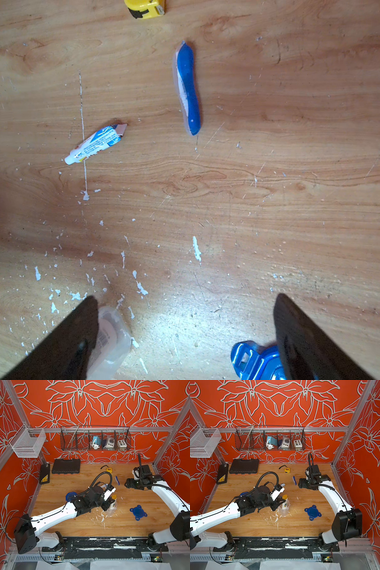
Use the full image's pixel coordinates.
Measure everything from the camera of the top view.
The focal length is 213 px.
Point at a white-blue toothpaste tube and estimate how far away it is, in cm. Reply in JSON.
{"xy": [96, 144], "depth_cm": 28.2}
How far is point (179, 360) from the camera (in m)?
0.261
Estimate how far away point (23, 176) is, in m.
0.325
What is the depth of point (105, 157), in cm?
29.6
